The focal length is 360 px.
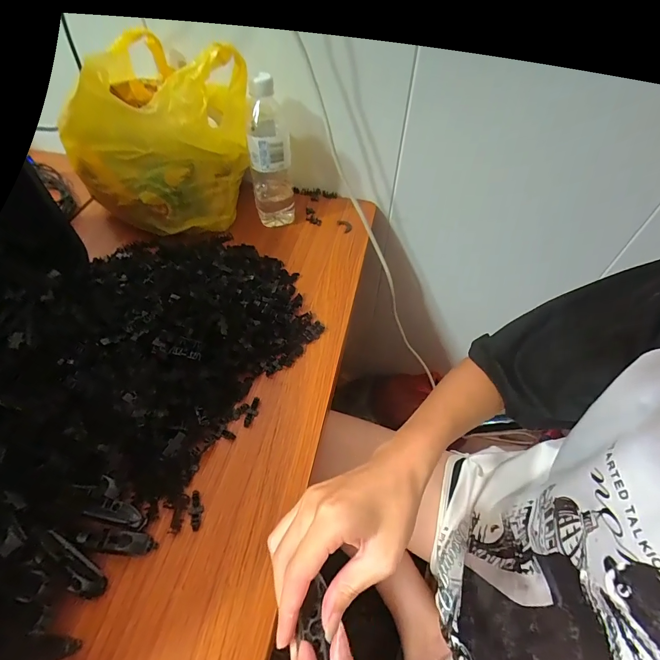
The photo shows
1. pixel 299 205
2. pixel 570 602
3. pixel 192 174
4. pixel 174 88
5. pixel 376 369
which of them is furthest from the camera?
pixel 376 369

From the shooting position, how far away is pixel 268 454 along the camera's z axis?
38.7cm

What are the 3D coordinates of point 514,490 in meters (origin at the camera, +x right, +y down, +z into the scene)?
(0.236, 0.205, 0.463)

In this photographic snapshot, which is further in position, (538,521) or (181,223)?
(181,223)

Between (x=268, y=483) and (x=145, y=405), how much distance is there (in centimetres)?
15.0

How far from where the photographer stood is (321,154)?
634mm

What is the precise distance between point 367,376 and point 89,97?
832 mm

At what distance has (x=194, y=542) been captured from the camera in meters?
0.338

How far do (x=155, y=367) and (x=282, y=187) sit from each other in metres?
0.370

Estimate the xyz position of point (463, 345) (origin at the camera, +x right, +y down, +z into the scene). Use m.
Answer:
(0.301, 0.034, 0.817)

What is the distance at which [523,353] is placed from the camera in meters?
0.313

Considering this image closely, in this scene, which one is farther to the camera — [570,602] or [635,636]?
[570,602]

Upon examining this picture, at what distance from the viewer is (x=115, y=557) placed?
1.068 feet

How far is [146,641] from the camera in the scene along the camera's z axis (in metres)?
0.294

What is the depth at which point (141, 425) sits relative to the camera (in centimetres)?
36.0

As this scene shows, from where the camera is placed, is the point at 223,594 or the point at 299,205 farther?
the point at 299,205

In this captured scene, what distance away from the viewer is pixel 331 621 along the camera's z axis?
21.5 cm

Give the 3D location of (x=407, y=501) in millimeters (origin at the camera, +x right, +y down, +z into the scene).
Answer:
(51, 113, 238)

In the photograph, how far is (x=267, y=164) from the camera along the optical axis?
53.8 cm

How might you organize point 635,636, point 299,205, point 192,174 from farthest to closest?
point 299,205
point 192,174
point 635,636

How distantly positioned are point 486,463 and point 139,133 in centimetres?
64.8

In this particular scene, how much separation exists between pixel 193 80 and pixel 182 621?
56.8cm

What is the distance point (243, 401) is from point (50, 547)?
204 millimetres
